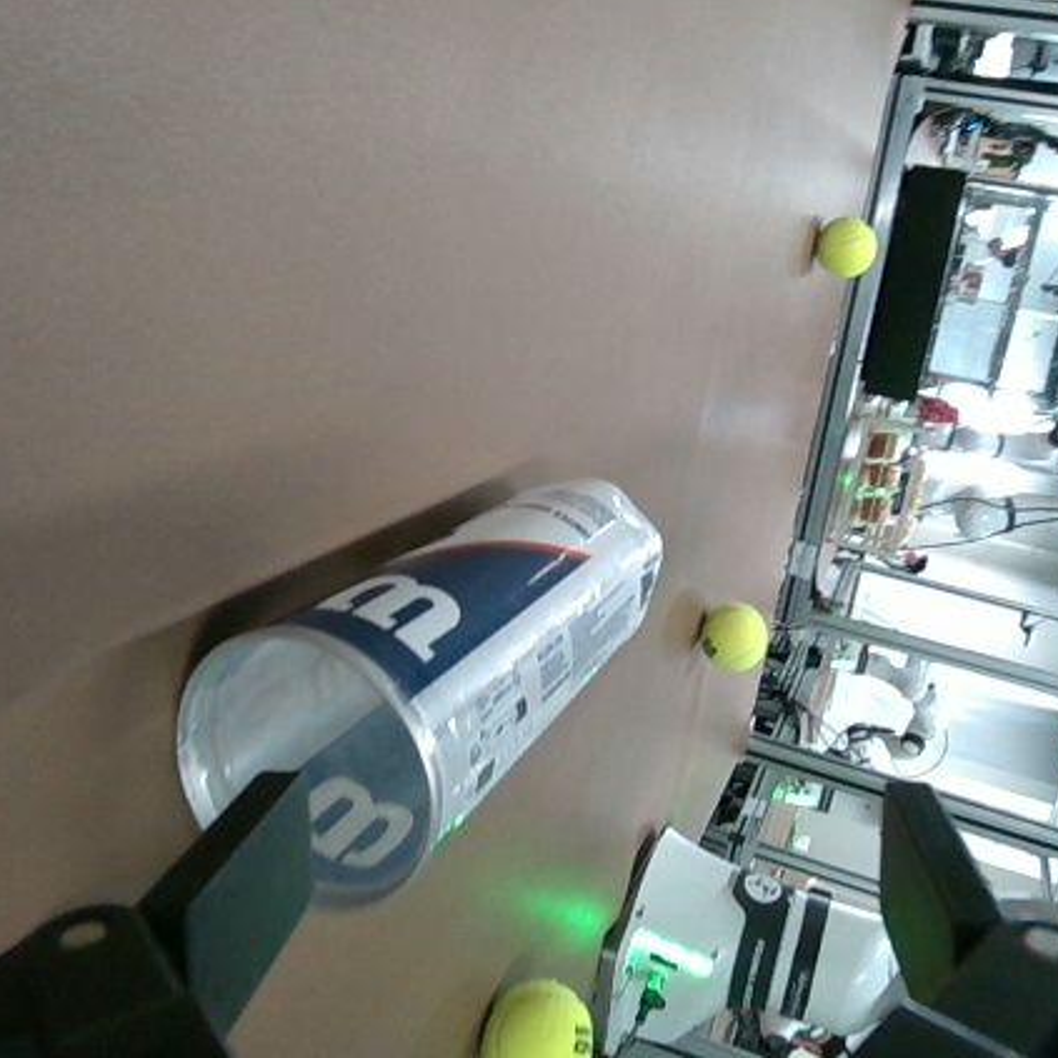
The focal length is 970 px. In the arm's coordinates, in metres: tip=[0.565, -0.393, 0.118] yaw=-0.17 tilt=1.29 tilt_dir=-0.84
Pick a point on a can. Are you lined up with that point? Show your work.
Can: at (408, 684)
Spot straight below the gripper: (24, 643)
Error right in the image ≈ 0.043 m
Error up in the image ≈ -0.046 m
Image right, in the arm's axes = (cos(yaw), sin(yaw)) = (cos(-0.17), sin(-0.17)) = (0.986, -0.169)
Image up, in the arm's axes = (-sin(yaw), cos(yaw)) = (0.169, 0.986)
Move = error right × image right + error up × image up = 0.043 × (0.986, -0.169) + (-0.046) × (0.169, 0.986) = (0.035, -0.053) m
New position = tip + move = (0.565, -0.393) + (0.035, -0.053) = (0.600, -0.446) m
Length of the move = √(0.035² + (-0.053)²) = 0.064 m
Lined up (within 0.02 m)? 0.064 ≥ 0.02, so no
